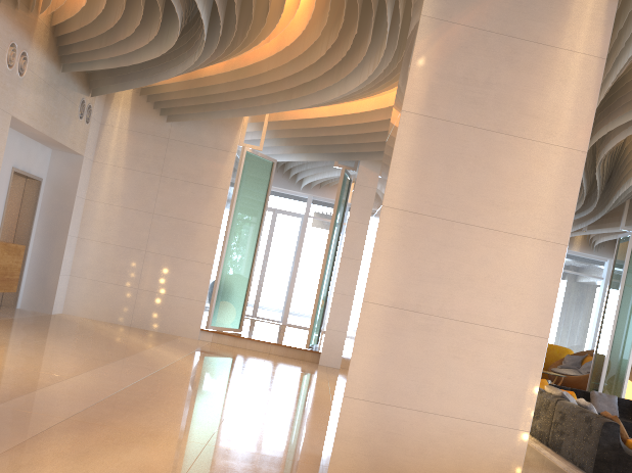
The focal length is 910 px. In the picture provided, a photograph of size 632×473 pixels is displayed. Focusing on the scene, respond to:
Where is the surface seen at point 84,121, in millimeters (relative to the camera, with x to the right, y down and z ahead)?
(-3596, -1784, 14850)

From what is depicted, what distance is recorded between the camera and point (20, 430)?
5.94m

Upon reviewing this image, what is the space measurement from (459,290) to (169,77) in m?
7.09

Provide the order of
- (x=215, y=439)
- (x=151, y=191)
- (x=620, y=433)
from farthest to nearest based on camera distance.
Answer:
(x=151, y=191) → (x=620, y=433) → (x=215, y=439)

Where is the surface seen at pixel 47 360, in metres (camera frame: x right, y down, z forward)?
(-2.73, 1.27, 9.52)

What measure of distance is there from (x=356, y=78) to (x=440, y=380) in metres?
5.08

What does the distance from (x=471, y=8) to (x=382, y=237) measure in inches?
62.5

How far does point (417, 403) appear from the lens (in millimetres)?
5770

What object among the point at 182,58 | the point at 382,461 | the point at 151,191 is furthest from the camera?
the point at 151,191

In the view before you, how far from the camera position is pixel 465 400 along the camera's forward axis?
5772 mm

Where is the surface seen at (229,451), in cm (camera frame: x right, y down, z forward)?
(-62, 154, 651)

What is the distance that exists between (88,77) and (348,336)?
9155 mm

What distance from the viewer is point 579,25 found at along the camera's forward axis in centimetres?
591

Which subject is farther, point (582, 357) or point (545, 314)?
point (582, 357)

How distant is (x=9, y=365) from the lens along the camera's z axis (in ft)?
28.5

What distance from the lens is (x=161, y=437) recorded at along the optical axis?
6541 mm

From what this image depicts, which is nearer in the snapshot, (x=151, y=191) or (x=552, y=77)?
(x=552, y=77)

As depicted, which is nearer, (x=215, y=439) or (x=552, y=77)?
(x=552, y=77)

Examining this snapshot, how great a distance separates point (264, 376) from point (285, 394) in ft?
5.05

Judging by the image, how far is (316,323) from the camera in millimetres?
16082

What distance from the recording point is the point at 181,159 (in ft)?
51.8

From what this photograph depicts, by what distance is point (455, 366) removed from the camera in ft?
19.0

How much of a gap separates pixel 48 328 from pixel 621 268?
9.75 m
